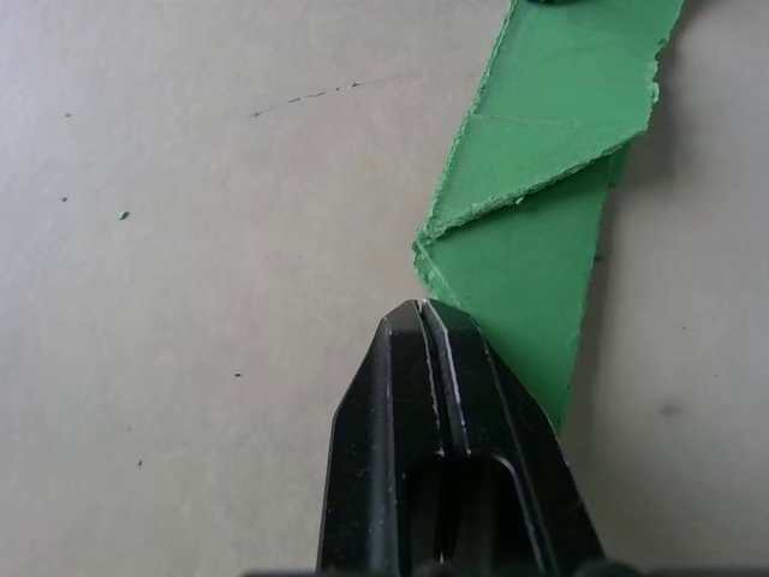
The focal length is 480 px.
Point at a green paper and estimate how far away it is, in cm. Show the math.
Position in the image: (567, 93)
Edge pixels: (446, 164), (601, 209)
Span in the image = sqrt((601 - 446)**2 + (209 - 164)**2) = 161 px
True span ~ 3.5 cm
Distance from the camera = focal length * true span / span in the image = 480 * 3.5 / 161 = 10.4 cm
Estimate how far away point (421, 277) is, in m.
0.106
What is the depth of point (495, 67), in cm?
11.9
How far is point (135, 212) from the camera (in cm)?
12.0
